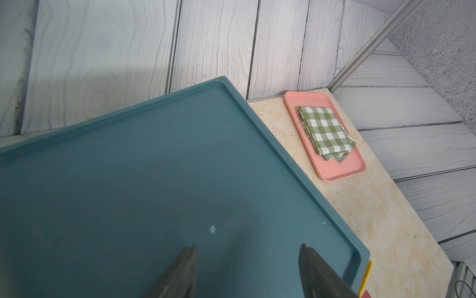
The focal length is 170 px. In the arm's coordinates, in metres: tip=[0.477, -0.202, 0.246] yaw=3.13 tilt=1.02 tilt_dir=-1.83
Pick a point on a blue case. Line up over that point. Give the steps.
Blue case: at (119, 188)
Spot straight below the gripper: (236, 253)
Gap right in the image ~ -0.074 m
Gap up in the image ~ 0.032 m
Image right, in the arm's axes = (cos(yaw), sin(yaw)) = (cos(3.13), sin(3.13)) = (-1.000, 0.012)
Image up, in the arm's axes = (-sin(yaw), cos(yaw)) = (-0.012, -1.000)
Move = gap right * image right + gap up * image up = -0.074 * (-1.000, 0.012) + 0.032 * (-0.012, -1.000) = (0.074, -0.033) m
Goal = tip + move = (0.477, -0.202) + (0.074, -0.033) = (0.551, -0.235) m
Length of the move = sqrt(0.074**2 + (-0.033)**2) = 0.081 m
Lined up before the move (within 0.02 m)? 0.081 >= 0.02, so no
